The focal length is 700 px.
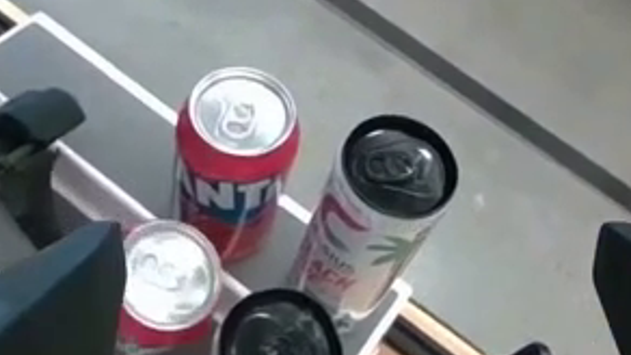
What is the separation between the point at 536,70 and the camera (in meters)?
1.97

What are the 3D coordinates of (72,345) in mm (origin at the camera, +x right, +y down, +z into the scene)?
(-30, 21, 88)

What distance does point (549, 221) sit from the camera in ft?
5.59

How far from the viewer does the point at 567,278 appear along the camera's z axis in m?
1.63

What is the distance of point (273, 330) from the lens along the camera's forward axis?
0.31 meters

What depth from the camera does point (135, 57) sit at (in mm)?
1714

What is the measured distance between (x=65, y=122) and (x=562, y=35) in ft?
6.30

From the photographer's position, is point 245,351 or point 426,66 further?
point 426,66

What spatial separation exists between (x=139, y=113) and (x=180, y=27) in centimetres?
136.1

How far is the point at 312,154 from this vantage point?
166.6cm

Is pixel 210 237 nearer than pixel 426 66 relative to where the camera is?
Yes

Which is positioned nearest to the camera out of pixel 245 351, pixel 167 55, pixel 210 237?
pixel 245 351

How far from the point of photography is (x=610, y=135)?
6.226ft

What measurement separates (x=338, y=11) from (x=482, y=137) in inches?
20.64

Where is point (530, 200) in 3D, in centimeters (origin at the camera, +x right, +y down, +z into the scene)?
(52.4, 5.4, 172.8)

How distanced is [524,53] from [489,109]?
26.4 centimetres

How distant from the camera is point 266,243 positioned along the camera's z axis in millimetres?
457

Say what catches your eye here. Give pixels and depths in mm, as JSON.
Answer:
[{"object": "Fanta can", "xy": [236, 146], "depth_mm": 348}]
